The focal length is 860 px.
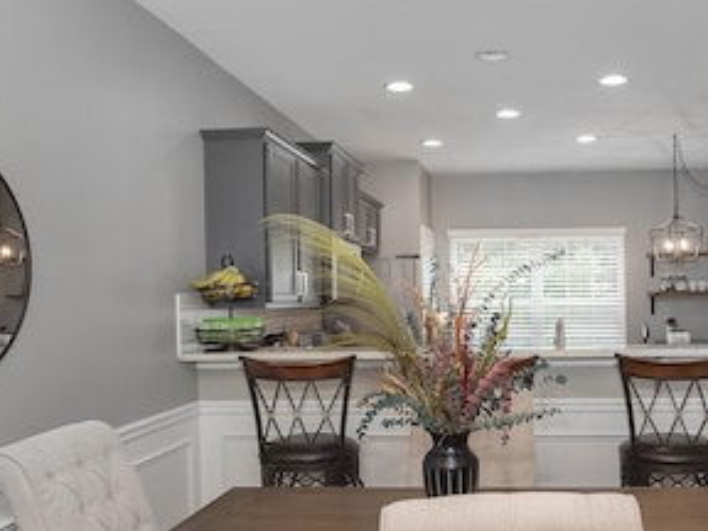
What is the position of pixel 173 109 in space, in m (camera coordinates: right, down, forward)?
(-0.81, -0.69, 3.96)

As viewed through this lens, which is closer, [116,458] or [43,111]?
[116,458]

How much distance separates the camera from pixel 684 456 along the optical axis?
3.16 meters

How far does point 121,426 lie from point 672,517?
2063 mm

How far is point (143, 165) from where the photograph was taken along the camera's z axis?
3.63 meters

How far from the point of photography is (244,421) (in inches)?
158

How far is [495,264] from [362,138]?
8.12ft

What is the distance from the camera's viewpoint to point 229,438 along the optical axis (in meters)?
4.03

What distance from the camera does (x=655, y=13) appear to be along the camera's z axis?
3774 mm

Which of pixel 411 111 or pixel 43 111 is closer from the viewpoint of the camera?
pixel 43 111

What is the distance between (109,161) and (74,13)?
531mm

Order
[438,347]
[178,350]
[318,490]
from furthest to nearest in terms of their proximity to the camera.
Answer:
[178,350] > [318,490] > [438,347]

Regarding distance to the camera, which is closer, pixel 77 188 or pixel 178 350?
pixel 77 188

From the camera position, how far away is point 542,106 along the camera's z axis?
220 inches

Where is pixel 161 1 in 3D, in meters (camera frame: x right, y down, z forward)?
(-0.78, -1.06, 3.60)

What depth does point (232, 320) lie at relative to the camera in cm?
414

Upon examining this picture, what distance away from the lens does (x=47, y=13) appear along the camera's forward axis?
2933 millimetres

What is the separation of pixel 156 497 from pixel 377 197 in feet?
14.5

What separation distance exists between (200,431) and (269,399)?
0.41 meters

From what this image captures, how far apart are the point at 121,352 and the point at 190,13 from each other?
4.81 feet

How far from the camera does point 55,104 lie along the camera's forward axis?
2951mm

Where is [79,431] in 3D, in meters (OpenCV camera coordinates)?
(-0.69, 0.42, 2.17)

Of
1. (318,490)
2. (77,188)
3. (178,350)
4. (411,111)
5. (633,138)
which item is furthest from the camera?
(633,138)
